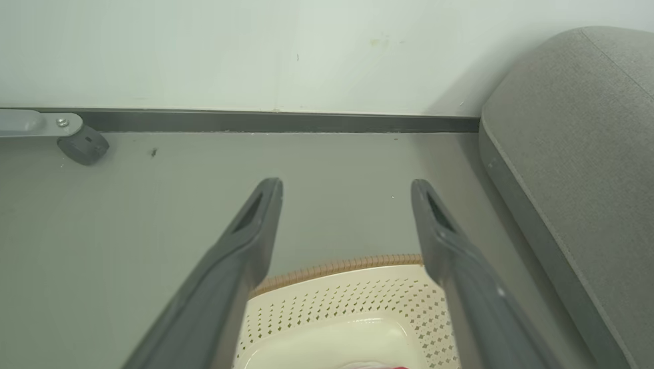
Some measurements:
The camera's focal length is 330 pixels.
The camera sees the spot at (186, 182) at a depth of 54.4 cm.
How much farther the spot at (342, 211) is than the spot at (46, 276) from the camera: 15.0 cm.
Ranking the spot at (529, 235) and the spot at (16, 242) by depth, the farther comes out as the spot at (529, 235).
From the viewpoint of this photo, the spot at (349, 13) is 45.8 cm away.
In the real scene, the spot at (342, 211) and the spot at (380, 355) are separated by 23.3 cm, point to point.
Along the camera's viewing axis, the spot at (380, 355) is 45.4 cm out.
